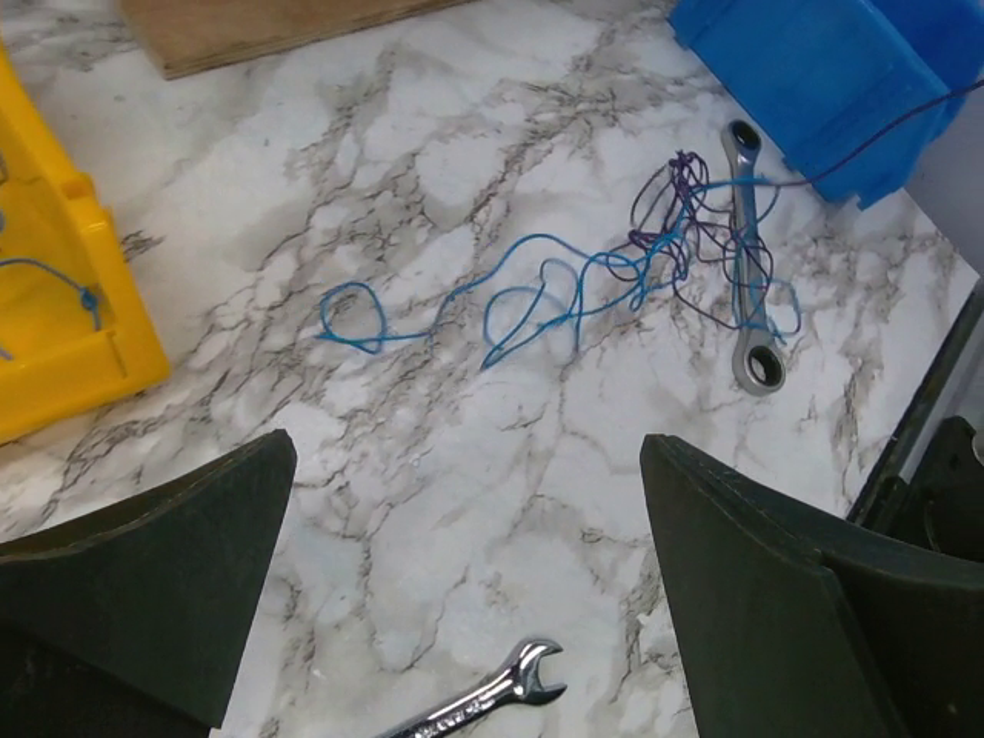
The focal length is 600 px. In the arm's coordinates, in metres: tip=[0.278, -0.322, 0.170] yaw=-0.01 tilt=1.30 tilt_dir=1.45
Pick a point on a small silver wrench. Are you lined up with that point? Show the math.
Small silver wrench: at (514, 684)
Spot straight below the gripper: (363, 536)
Gap right in the image ≈ 0.075 m
Gap up in the image ≈ -0.063 m
Image right, in the arm's axes = (cos(yaw), sin(yaw)) = (cos(-0.01), sin(-0.01)) = (1.000, -0.010)
Image up, in the arm's axes = (-sin(yaw), cos(yaw)) = (0.010, 1.000)
Move = gap right × image right + gap up × image up = 0.075 × (1.000, -0.010) + (-0.063) × (0.010, 1.000) = (0.074, -0.064) m
Target = tip + move = (0.278, -0.322) + (0.074, -0.064) = (0.352, -0.386) m
Length of the move = √(0.074² + (-0.064)²) = 0.098 m
Lined up (within 0.02 m)? 0.098 ≥ 0.02, so no
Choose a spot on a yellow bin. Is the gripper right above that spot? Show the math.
Yellow bin: at (80, 349)
Spot straight below the gripper: (363, 536)
Gap right in the image ≈ -0.117 m
Gap up in the image ≈ 0.055 m
Image right, in the arm's axes = (cos(yaw), sin(yaw)) = (cos(-0.01), sin(-0.01)) = (1.000, -0.010)
Image up, in the arm's axes = (-sin(yaw), cos(yaw)) = (0.010, 1.000)
Move = gap right × image right + gap up × image up = -0.117 × (1.000, -0.010) + 0.055 × (0.010, 1.000) = (-0.116, 0.056) m
Target = tip + move = (0.278, -0.322) + (-0.116, 0.056) = (0.162, -0.266) m
Length of the move = √((-0.116)² + 0.056²) = 0.129 m
Lined up (within 0.02 m)? 0.129 ≥ 0.02, so no
